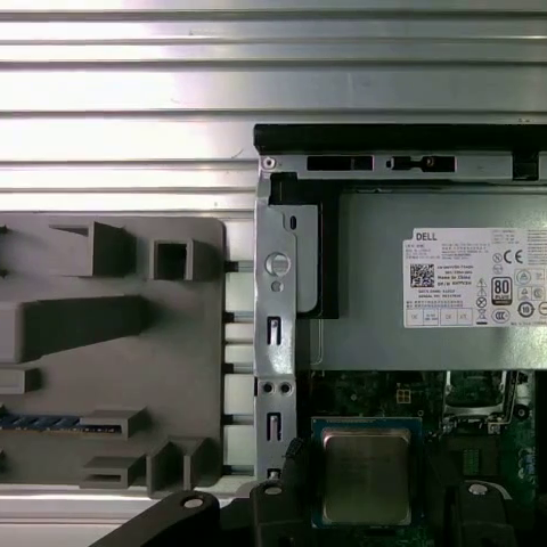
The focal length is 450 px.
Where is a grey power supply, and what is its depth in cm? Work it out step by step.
Location: (466, 285)
Edges: (463, 188), (463, 369)
Span in the image = 369 - 188 = 181 px
Real span ~ 7.8 cm
Depth = focal length * real span / span in the image = 450 * 7.8 / 181 = 19.4 cm
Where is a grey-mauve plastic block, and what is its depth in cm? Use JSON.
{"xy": [90, 354], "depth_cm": 34.6}
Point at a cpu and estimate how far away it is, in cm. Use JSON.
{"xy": [366, 474], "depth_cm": 14.7}
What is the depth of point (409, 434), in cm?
14.9
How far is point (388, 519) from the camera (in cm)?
14.6
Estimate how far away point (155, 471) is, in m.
0.308
